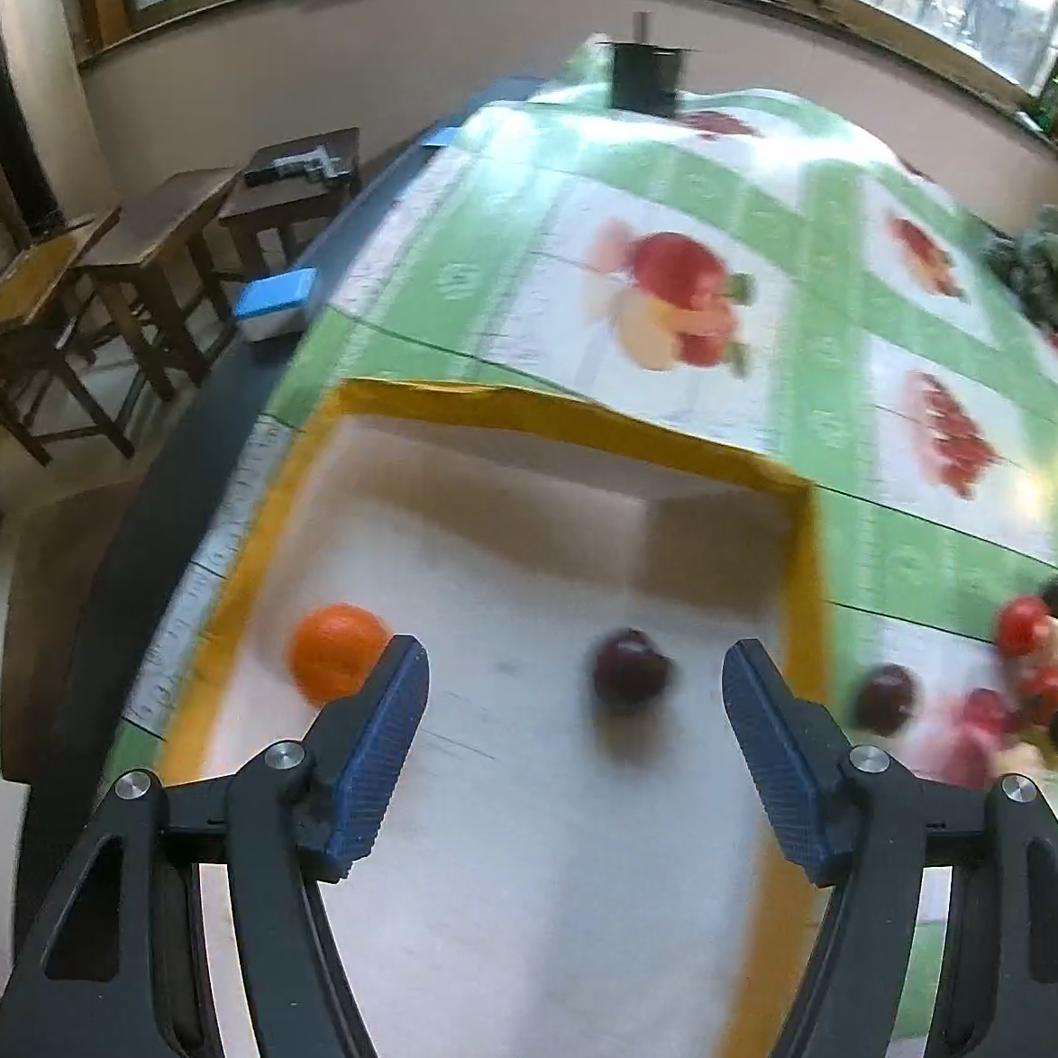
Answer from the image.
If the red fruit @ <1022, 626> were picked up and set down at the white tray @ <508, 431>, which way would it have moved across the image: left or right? left
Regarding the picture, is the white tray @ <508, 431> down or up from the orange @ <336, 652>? up
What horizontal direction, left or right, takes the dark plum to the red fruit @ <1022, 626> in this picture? right
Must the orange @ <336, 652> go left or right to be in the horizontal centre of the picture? right
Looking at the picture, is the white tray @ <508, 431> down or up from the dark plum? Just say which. up
